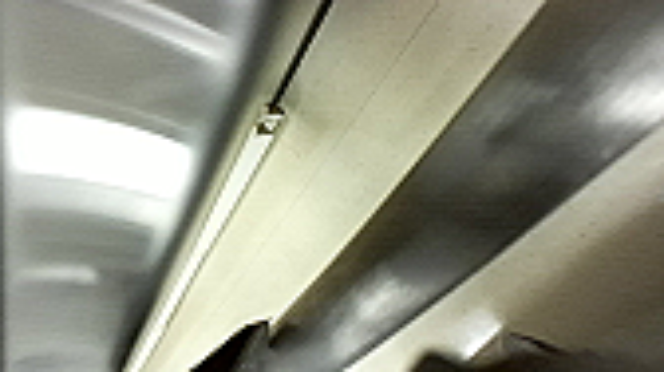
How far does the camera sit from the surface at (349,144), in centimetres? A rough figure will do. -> Approx. 86 centimeters
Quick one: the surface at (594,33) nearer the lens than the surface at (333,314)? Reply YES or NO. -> YES
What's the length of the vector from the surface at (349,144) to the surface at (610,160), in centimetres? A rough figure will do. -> Approx. 75 centimeters
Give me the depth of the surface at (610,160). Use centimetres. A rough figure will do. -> Approx. 11 centimeters
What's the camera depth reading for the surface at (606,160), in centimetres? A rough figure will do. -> Approx. 11 centimeters
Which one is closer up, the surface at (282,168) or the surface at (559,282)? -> The surface at (559,282)
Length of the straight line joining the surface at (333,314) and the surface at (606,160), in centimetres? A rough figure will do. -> Approx. 11 centimeters
